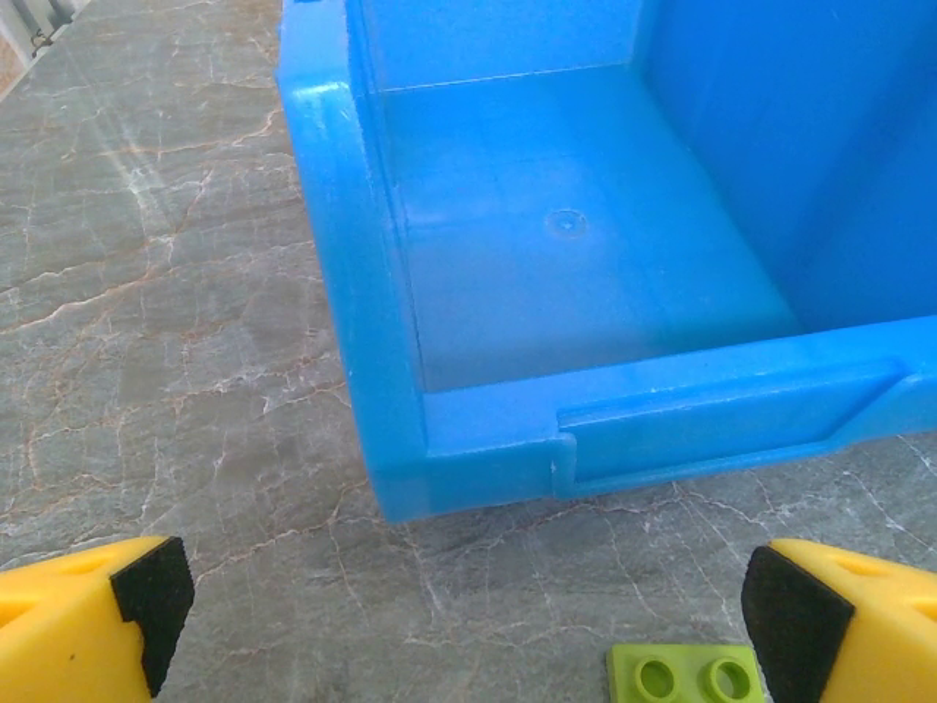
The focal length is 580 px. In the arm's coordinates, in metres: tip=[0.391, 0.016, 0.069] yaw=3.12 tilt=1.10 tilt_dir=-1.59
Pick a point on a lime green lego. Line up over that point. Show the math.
Lime green lego: pixel (646, 672)
Spot straight below the gripper: (471, 641)
Gap right in the picture ≈ 0.039 m
Gap up in the picture ≈ -0.008 m
Picture right, in the arm's axes = (cos(yaw), sin(yaw)) = (cos(3.12), sin(3.12)) = (-1.000, 0.022)
Picture up, in the arm's axes = (-sin(yaw), cos(yaw)) = (-0.022, -1.000)
Move = gap right * picture right + gap up * picture up = 0.039 * (-1.000, 0.022) + (-0.008) * (-0.022, -1.000) = (-0.039, 0.009) m
Target = tip + move = (0.391, 0.016) + (-0.039, 0.009) = (0.352, 0.025) m
Length of the move = sqrt((-0.039)^2 + 0.009^2) = 0.040 m
Lined up to begin with (within 0.02 m)? 0.040 >= 0.02, so no
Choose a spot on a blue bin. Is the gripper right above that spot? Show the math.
Blue bin: pixel (625, 233)
Spot straight below the gripper: (471, 641)
Gap right in the picture ≈ 0.059 m
Gap up in the picture ≈ 0.139 m
Picture right, in the arm's axes = (cos(yaw), sin(yaw)) = (cos(3.12), sin(3.12)) = (-1.000, 0.022)
Picture up, in the arm's axes = (-sin(yaw), cos(yaw)) = (-0.022, -1.000)
Move = gap right * picture right + gap up * picture up = 0.059 * (-1.000, 0.022) + 0.139 * (-0.022, -1.000) = (-0.062, -0.138) m
Target = tip + move = (0.391, 0.016) + (-0.062, -0.138) = (0.329, -0.122) m
Length of the move = sqrt((-0.062)^2 + (-0.138)^2) = 0.151 m
Lined up (within 0.02 m)? 0.151 >= 0.02, so no
